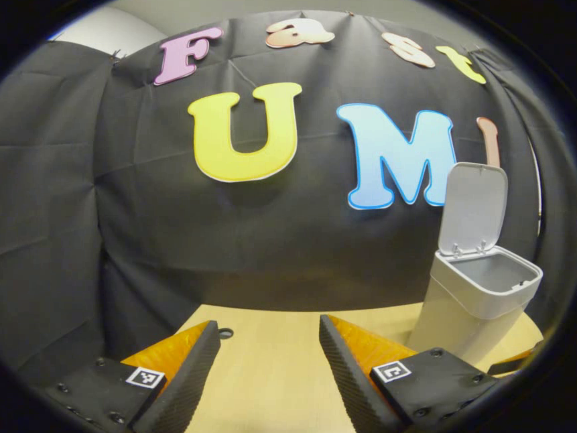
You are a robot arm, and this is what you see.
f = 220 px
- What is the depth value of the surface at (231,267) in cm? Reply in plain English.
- The surface at (231,267) lies at roughly 60.1 cm from the camera.
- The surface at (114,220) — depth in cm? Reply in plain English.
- The photo places the surface at (114,220) at a depth of 62.1 cm.
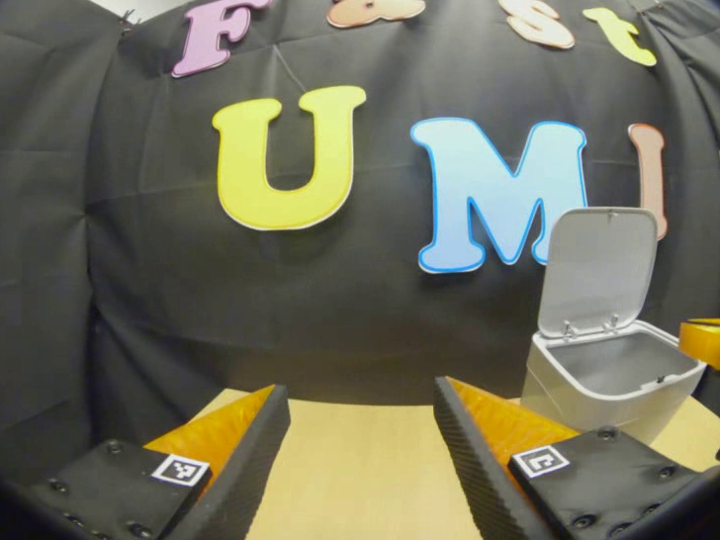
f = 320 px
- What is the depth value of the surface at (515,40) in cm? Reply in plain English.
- The surface at (515,40) lies at roughly 45.9 cm from the camera.
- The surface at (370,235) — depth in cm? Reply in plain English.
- The photo places the surface at (370,235) at a depth of 60.6 cm.
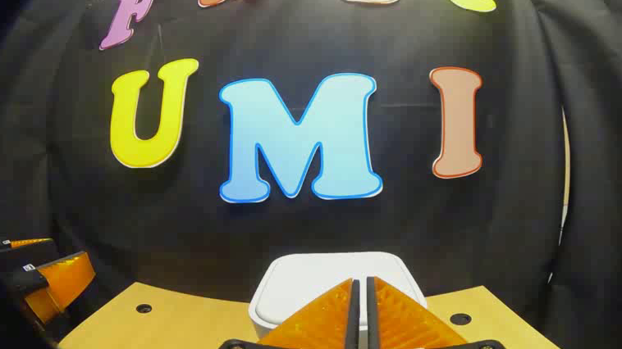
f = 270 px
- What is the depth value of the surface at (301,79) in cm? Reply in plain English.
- The surface at (301,79) lies at roughly 53.8 cm from the camera.
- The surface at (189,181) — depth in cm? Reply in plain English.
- The photo places the surface at (189,181) at a depth of 58.4 cm.
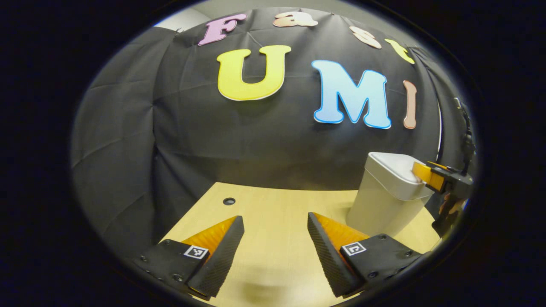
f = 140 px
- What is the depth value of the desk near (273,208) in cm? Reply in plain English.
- The desk near (273,208) lies at roughly 50.8 cm from the camera.
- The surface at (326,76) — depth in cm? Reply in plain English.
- The photo places the surface at (326,76) at a depth of 45.4 cm.
